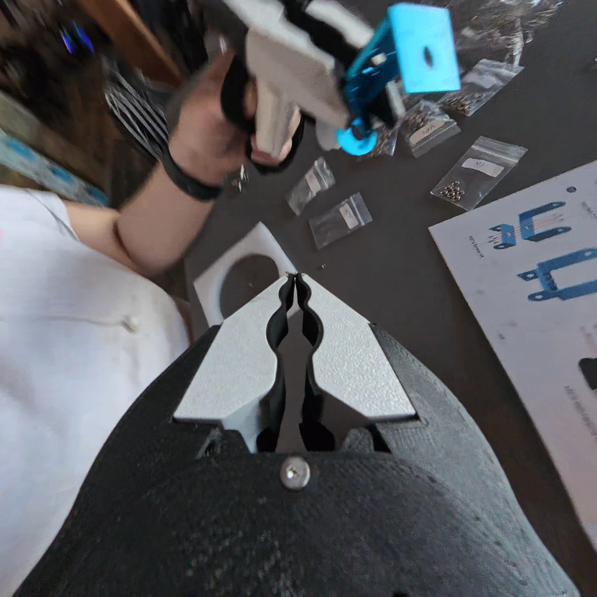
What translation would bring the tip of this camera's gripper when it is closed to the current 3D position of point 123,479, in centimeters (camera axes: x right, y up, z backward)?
(-3.5, -5.1, 10.1)

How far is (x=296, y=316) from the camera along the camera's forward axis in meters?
0.252

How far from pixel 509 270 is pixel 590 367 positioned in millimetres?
73

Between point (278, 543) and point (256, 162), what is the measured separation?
24.6 cm

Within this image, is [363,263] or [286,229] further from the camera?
[286,229]

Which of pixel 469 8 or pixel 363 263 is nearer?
pixel 363 263

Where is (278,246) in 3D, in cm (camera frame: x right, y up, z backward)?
(-2.2, 5.9, -28.0)

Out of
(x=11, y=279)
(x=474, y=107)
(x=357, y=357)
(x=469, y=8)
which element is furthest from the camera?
(x=469, y=8)

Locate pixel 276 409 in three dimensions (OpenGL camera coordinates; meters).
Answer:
(-0.007, -0.034, -0.076)

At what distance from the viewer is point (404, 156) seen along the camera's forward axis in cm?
25.4

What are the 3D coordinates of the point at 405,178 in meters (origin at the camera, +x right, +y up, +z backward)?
(0.106, 0.118, -0.247)

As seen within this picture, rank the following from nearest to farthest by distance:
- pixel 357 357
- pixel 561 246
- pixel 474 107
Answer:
pixel 357 357
pixel 561 246
pixel 474 107

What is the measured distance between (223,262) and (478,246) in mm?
265

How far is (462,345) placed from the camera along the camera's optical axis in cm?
18.4

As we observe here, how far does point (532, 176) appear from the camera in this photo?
0.199 m

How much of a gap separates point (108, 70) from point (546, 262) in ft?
6.096

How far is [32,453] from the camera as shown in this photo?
0.582 feet

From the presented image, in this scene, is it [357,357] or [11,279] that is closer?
[357,357]

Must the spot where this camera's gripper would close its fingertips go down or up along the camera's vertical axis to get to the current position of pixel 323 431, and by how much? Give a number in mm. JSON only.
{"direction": "down", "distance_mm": 123}

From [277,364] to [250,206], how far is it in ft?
0.972

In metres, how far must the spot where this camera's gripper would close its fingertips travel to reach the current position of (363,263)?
0.109

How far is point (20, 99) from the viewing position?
463.0 centimetres

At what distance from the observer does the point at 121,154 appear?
3436mm

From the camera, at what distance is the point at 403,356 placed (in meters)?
0.082

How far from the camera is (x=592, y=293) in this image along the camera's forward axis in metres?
0.158

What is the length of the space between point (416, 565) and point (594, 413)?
0.178m

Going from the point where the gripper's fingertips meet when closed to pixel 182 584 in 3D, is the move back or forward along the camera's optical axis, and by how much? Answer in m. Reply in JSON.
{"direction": "back", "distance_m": 0.115}
